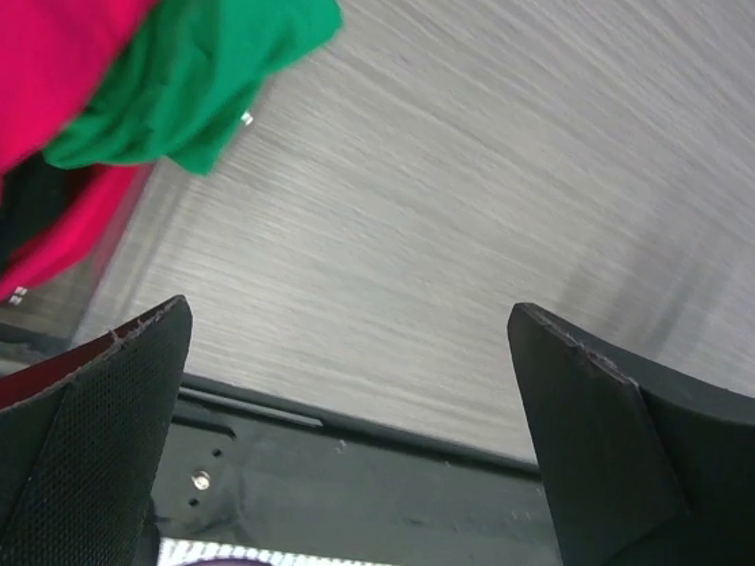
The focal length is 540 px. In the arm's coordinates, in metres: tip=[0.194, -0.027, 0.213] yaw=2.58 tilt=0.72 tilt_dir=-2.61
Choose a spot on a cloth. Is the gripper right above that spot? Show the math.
Cloth: pixel (251, 6)
Going straight down, the gripper lands at: (235, 195)
Error right in the image ≈ -0.008 m, ignoring height (the point only appears right of the landing spot because of the viewpoint)
Error up in the image ≈ 0.092 m
Image right, in the arm's axes = (cos(yaw), sin(yaw)) = (cos(2.58), sin(2.58)) = (-0.846, 0.533)
Image up, in the arm's axes = (-sin(yaw), cos(yaw)) = (-0.533, -0.846)
Move = error right × image right + error up × image up = -0.008 × (-0.846, 0.533) + 0.092 × (-0.533, -0.846) = (-0.042, -0.082) m
Goal = tip + move = (0.194, -0.027) + (-0.042, -0.082) = (0.152, -0.109) m
Length of the move = √((-0.042)² + (-0.082)²) = 0.092 m
Lined up (within 0.02 m)? 0.092 ≥ 0.02, so no
